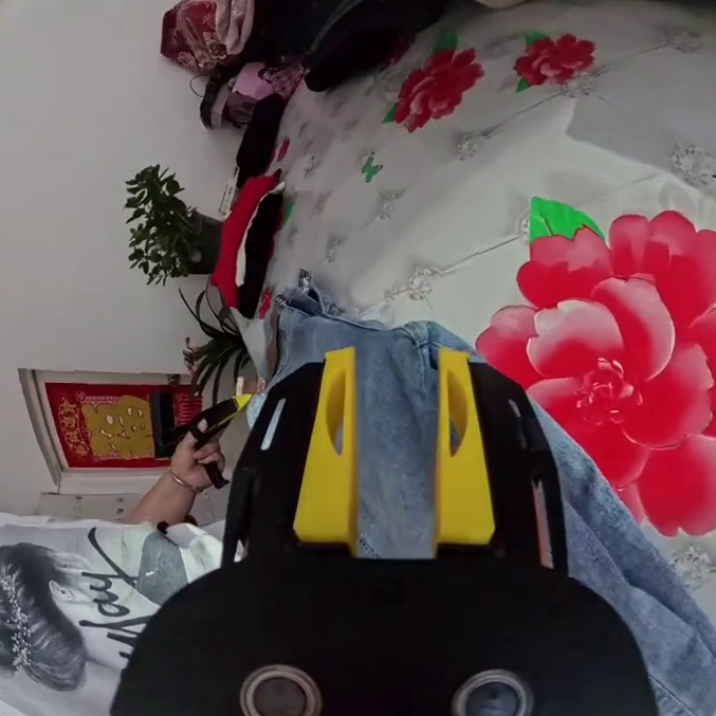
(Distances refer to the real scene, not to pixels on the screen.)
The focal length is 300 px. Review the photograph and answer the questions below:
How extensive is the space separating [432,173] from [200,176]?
4.019ft

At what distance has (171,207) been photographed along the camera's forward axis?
758 millimetres

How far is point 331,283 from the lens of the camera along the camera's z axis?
1.224 ft

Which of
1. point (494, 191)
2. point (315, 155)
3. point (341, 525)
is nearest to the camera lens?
point (341, 525)

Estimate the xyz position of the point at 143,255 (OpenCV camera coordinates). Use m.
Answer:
(-0.714, -0.333, 0.806)

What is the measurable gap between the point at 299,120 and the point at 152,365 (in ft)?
3.953

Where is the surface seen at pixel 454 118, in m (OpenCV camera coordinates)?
(0.086, -0.226, 0.216)

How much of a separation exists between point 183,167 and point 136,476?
1.798 m

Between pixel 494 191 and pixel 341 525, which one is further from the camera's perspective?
pixel 494 191

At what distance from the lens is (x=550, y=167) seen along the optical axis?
0.147 meters

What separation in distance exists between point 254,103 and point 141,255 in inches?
25.00

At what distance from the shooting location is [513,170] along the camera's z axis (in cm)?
17.0

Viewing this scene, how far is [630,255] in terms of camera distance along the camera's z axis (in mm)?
110

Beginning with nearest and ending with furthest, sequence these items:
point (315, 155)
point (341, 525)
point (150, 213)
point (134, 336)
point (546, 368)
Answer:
point (341, 525) → point (546, 368) → point (315, 155) → point (150, 213) → point (134, 336)

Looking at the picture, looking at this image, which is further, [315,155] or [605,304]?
[315,155]

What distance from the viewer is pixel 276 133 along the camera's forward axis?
29.87 inches

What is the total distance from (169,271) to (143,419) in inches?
42.71

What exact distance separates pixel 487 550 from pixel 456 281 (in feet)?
0.635

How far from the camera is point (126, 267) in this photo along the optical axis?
1003 millimetres

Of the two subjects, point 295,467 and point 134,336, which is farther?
point 134,336

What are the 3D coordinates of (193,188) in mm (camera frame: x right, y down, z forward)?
(-705, -703, 1027)

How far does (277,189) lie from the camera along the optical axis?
577 mm

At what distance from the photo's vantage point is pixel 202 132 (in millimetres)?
932
